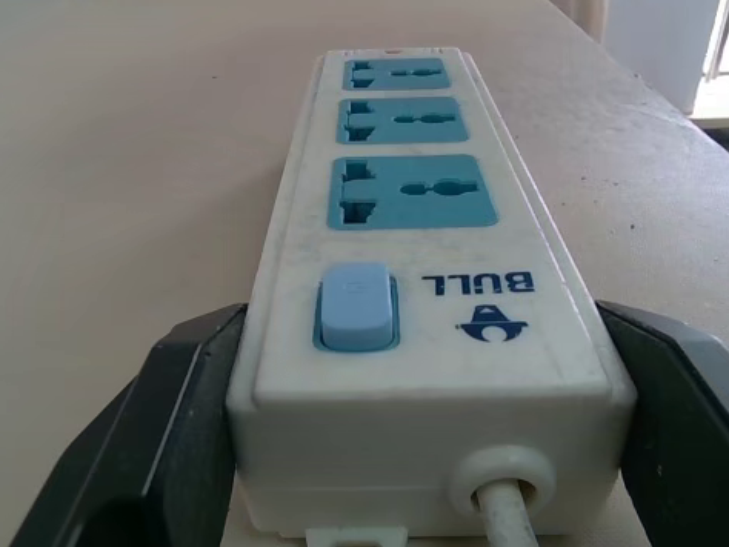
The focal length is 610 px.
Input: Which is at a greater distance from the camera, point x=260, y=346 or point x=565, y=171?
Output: Farther: point x=565, y=171
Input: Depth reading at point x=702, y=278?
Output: I'd say 0.159 m.
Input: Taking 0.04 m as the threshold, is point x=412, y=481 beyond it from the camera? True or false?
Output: true
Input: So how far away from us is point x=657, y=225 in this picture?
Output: Approximately 0.183 m.
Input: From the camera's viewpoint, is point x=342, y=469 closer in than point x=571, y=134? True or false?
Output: true
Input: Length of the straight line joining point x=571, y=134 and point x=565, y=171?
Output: Straight line: 0.035 m.
